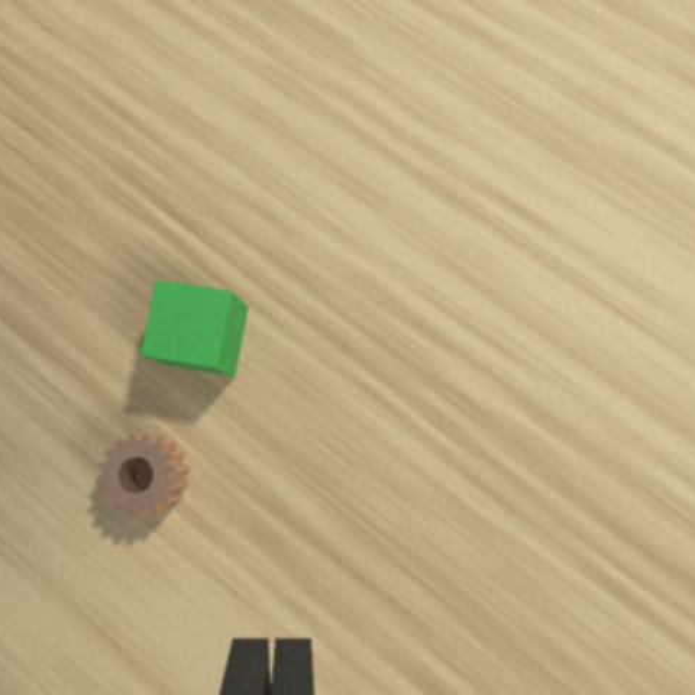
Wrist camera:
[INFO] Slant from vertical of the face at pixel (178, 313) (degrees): 90
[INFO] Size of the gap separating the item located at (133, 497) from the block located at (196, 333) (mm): 22
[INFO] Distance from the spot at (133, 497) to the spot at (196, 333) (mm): 53
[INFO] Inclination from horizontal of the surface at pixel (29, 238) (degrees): 0
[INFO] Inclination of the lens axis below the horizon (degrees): 80
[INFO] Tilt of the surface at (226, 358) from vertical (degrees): 0
